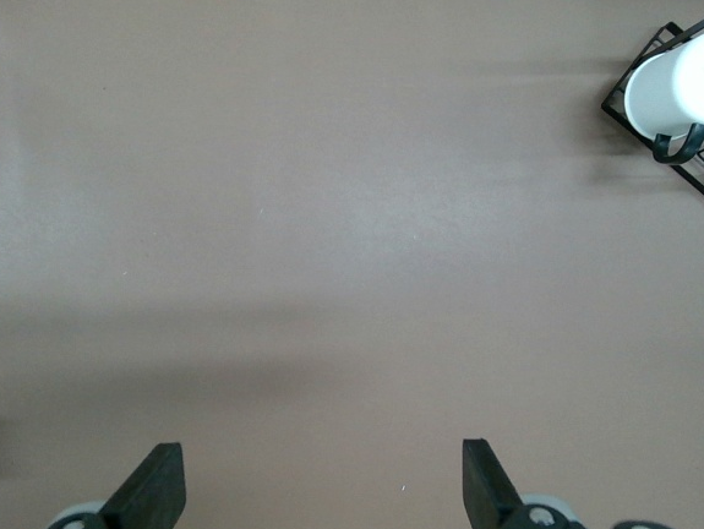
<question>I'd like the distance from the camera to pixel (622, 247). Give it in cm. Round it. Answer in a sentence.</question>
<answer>The z-distance from the camera to pixel (622, 247) is 59 cm.</answer>
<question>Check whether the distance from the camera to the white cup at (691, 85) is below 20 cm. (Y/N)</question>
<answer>N</answer>
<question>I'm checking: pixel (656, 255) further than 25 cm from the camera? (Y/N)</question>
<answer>Y</answer>
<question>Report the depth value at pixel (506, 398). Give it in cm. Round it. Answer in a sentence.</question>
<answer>The depth of pixel (506, 398) is 60 cm.</answer>
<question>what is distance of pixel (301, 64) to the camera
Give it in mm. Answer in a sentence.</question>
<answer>Seen from the camera, pixel (301, 64) lies at a depth of 577 mm.</answer>
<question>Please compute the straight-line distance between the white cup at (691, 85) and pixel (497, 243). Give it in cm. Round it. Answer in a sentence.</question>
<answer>Measured in 3D, the distance from the white cup at (691, 85) to pixel (497, 243) is 25 cm.</answer>
